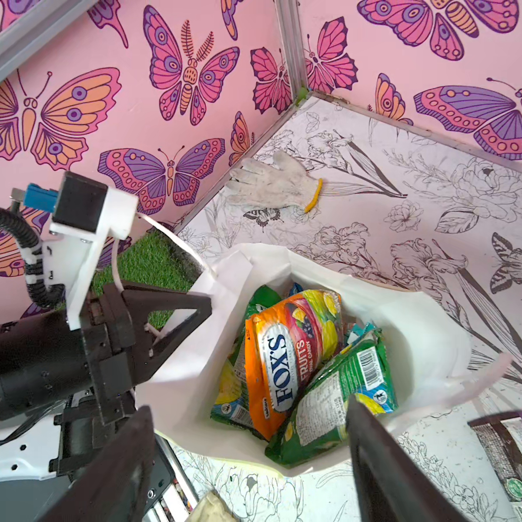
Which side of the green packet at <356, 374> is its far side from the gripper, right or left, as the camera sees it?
right
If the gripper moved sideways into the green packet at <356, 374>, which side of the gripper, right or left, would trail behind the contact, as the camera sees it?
left
